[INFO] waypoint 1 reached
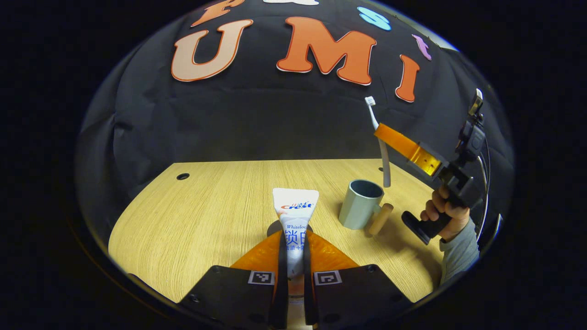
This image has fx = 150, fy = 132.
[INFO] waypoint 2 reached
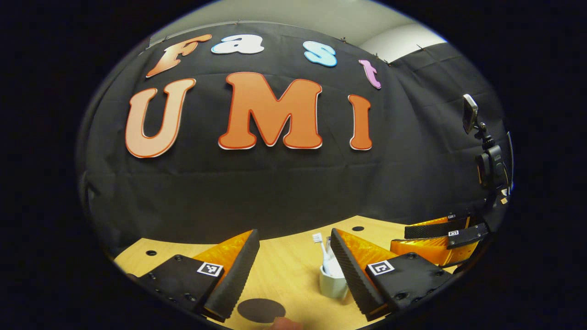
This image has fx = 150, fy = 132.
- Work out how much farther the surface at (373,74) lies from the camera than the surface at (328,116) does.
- Around 4.9 inches deeper.
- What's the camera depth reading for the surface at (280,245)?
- The camera is 19.1 inches from the surface at (280,245).
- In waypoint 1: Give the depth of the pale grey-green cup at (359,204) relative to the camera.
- Approximately 9.9 inches.
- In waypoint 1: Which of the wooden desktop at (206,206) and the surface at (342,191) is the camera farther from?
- The surface at (342,191) is deeper.
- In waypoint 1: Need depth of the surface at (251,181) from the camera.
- Close to 18.5 inches.
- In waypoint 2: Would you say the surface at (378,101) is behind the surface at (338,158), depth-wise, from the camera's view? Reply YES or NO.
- YES
